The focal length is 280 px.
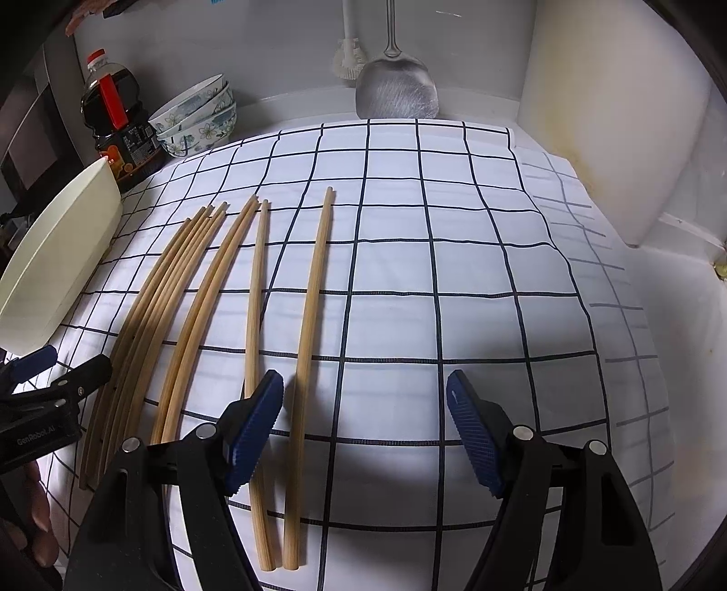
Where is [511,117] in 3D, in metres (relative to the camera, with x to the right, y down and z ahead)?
(0.221, -0.291, 0.304)

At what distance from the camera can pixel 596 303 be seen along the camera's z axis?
13.5 cm

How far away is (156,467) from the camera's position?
0.184 feet

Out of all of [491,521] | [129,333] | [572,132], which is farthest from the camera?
[572,132]

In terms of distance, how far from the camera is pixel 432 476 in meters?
0.100

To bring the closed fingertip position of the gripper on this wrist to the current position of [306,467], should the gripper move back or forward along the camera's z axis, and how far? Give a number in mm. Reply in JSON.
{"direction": "back", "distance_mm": 24}

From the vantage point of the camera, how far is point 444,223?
176 millimetres

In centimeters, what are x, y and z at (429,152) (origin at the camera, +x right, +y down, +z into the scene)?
(5.8, -14.2, 21.9)

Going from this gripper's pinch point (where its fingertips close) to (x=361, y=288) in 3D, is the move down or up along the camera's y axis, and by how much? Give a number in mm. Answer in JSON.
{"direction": "up", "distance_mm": 48}

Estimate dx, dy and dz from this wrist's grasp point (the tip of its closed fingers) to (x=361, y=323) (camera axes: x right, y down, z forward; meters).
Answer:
(-0.003, -0.029, 0.013)

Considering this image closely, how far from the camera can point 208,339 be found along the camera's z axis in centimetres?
14.1

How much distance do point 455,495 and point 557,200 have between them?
245 mm

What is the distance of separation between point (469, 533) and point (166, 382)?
168 millimetres

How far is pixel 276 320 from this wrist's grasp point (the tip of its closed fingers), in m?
0.060

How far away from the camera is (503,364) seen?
0.124 m

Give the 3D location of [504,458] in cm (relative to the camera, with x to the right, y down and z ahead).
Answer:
(3.9, 4.2, 6.4)

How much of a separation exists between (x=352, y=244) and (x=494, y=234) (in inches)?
3.70

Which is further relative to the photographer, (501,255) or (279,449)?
(501,255)

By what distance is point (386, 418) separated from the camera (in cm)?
11.6

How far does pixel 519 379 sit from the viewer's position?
0.388 feet

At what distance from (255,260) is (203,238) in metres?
0.062

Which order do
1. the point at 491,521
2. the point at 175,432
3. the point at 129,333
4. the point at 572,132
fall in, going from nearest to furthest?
the point at 491,521, the point at 175,432, the point at 129,333, the point at 572,132

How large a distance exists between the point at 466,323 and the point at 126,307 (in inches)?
9.43

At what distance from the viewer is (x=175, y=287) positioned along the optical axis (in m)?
0.161

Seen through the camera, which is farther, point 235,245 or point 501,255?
point 235,245

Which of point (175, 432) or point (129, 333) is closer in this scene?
point (175, 432)

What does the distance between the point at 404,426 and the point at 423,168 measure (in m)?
0.202
